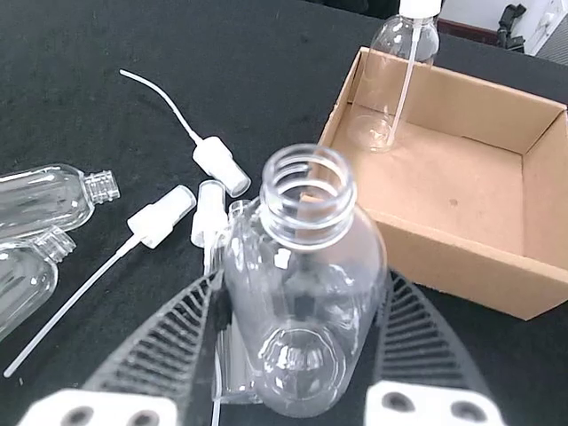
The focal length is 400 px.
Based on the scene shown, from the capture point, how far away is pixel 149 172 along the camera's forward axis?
0.296 meters

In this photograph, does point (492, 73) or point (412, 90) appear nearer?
point (412, 90)

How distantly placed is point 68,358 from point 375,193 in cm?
22.3

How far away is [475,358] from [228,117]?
24.3 cm

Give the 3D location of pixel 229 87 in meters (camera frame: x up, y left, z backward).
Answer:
(0.104, 0.043, -0.349)

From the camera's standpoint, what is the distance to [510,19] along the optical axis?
4.303ft

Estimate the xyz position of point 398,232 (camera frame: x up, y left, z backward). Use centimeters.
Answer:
(-1.4, -6.7, -22.6)

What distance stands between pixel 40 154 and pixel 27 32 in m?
0.146

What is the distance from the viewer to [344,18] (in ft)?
1.360

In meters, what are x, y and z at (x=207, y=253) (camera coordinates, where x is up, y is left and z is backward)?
(-0.029, 0.045, -0.250)

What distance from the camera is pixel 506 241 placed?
0.938 ft

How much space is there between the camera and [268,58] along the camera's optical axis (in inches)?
14.68

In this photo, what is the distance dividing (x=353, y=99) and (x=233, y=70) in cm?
11.7

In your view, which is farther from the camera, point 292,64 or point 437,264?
point 292,64

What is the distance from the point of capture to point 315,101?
345 millimetres

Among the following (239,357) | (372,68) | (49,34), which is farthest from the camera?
(49,34)

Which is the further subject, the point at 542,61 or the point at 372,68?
the point at 542,61

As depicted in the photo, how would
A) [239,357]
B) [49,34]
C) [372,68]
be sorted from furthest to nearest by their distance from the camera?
[49,34]
[372,68]
[239,357]

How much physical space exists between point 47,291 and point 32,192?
69mm

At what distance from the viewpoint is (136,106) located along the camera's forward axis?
0.329 meters

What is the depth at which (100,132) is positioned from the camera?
1.027 ft

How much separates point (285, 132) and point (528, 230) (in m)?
0.190

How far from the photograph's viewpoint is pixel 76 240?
264 millimetres
